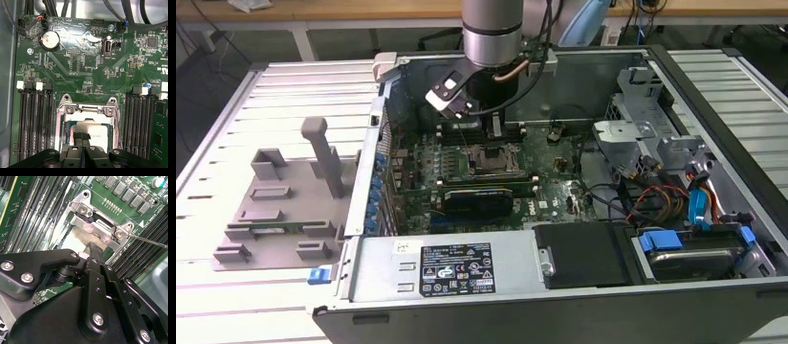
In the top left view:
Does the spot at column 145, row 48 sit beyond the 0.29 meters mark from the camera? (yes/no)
No
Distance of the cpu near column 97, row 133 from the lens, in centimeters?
16.0 centimeters
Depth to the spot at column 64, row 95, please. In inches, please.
6.5 inches
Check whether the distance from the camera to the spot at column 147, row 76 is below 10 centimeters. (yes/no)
No
